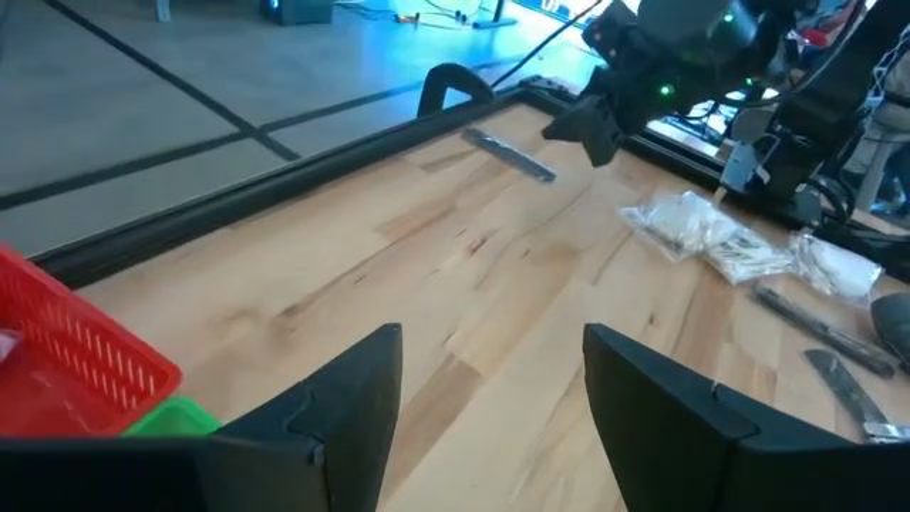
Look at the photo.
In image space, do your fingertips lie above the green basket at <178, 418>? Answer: Yes.
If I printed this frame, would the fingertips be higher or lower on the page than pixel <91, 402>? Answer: Higher.
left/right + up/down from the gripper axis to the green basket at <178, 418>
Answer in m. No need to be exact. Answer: 0.12 meters left; 0.07 meters down.
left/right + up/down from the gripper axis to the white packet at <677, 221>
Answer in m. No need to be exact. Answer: 0.22 meters right; 0.07 meters down.
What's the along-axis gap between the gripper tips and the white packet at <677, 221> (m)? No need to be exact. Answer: 0.37 meters.
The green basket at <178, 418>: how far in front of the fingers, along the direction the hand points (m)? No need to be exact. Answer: 0.05 meters.
